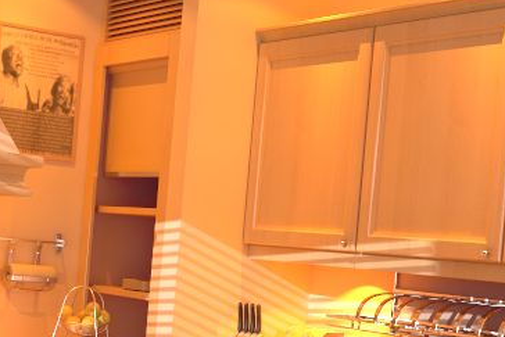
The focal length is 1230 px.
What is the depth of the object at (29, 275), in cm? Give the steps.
Opposite edges: (3, 276), (56, 279)
Actual span ≈ 20.1 cm
Apparent span = √((56 - 3)² + (279 - 276)²) = 53 px
Distance from the camera = focal length · actual span / apparent span = 1230 · 20.1 / 53 = 466.5 cm
